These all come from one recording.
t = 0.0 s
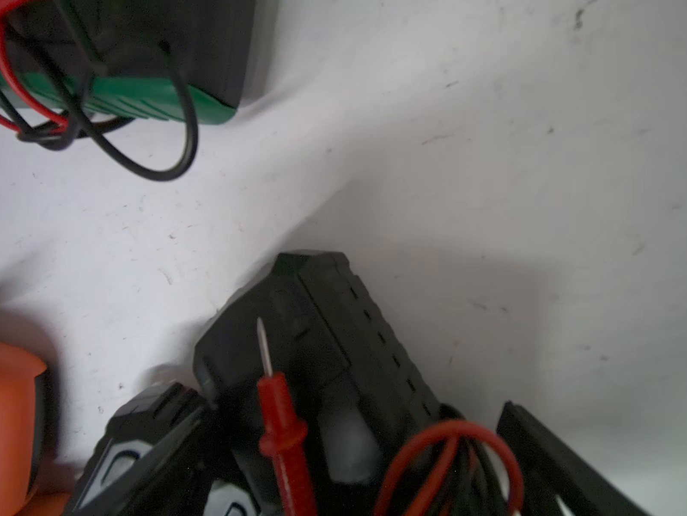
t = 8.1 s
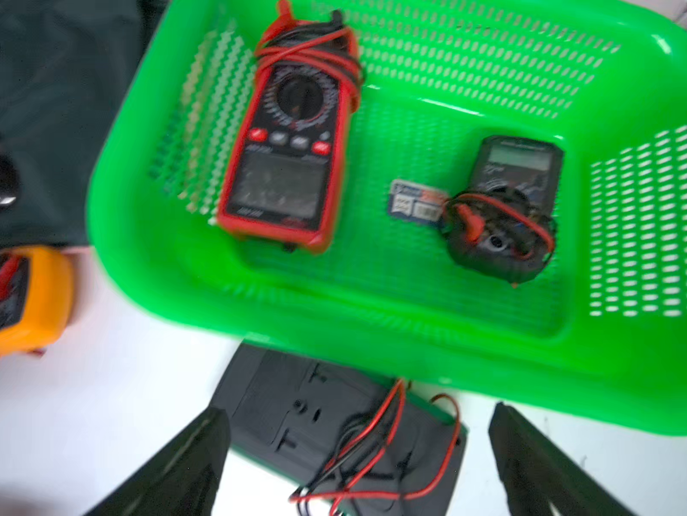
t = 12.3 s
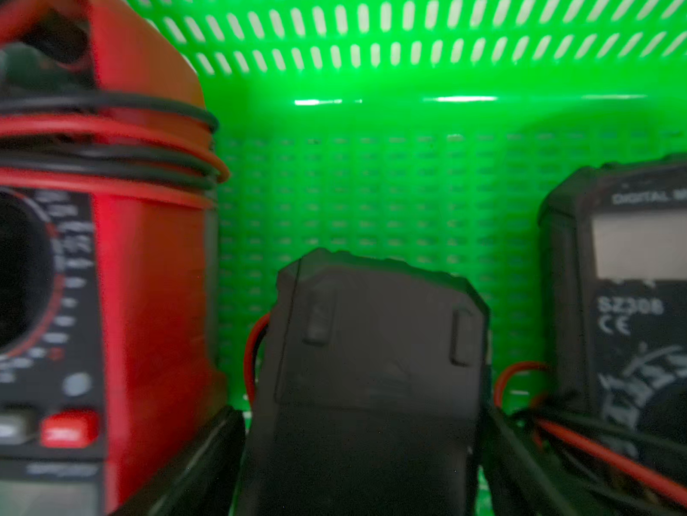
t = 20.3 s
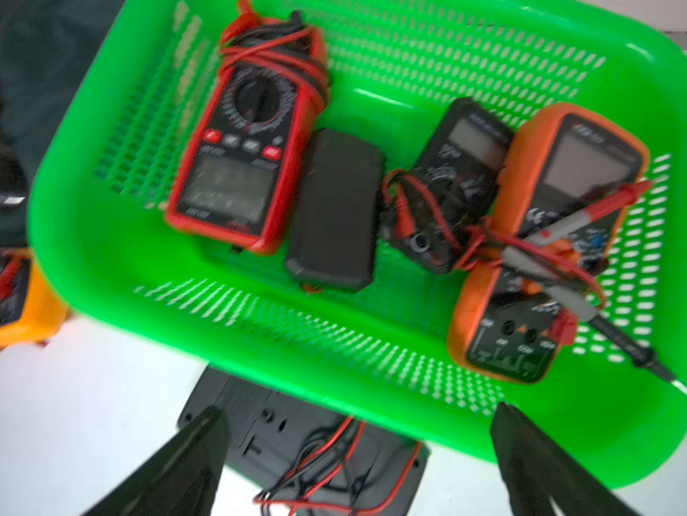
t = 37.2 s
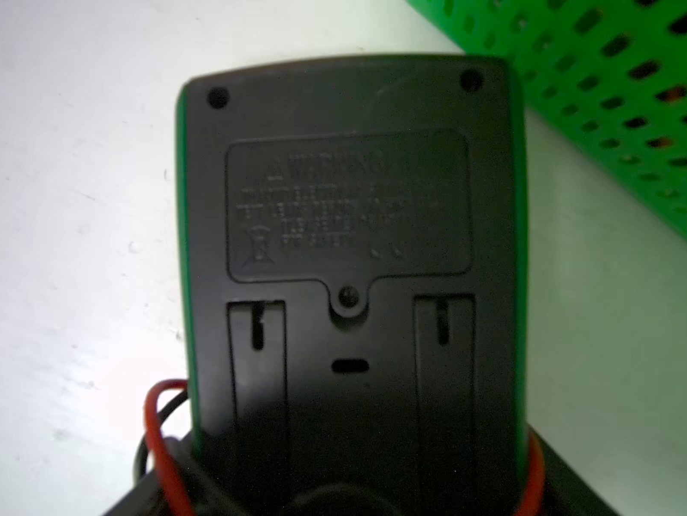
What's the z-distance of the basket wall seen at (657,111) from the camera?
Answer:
~6.4 centimeters
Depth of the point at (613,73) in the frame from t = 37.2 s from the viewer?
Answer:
~6.5 centimeters
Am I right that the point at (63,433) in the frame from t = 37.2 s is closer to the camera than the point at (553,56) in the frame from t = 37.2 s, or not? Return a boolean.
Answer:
false
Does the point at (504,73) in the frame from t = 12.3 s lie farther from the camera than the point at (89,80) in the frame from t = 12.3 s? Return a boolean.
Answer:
true
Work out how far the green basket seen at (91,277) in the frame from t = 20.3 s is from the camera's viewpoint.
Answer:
~16.6 centimeters
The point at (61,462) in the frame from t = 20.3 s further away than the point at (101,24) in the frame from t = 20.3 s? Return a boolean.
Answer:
false
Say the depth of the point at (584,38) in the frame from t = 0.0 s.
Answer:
~8.2 centimeters
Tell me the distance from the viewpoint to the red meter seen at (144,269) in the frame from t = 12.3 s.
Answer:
~8.3 centimeters
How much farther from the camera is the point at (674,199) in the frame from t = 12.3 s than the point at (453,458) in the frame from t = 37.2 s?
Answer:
2.9 centimeters
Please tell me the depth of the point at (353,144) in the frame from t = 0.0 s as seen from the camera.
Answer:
~10.3 centimeters
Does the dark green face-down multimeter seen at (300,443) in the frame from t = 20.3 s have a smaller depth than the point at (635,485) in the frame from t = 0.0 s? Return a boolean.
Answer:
false
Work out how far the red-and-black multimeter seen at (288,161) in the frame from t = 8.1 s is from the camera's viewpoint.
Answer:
~20.6 centimeters
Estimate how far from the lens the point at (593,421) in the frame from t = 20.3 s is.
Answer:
~15.7 centimeters
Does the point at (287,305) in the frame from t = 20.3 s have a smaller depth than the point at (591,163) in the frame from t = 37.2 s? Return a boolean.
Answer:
false
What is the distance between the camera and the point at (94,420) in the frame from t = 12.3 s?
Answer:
~7.7 centimeters
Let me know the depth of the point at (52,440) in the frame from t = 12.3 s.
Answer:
~7.6 centimeters
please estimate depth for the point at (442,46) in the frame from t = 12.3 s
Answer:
~11.9 centimeters
